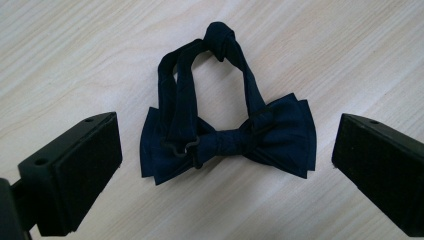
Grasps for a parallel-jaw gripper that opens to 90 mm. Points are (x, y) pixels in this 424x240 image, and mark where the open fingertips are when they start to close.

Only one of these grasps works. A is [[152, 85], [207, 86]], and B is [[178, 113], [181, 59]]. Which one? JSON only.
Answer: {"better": "A", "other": "too_narrow"}

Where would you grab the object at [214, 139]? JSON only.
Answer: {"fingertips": [[142, 96], [251, 47]]}

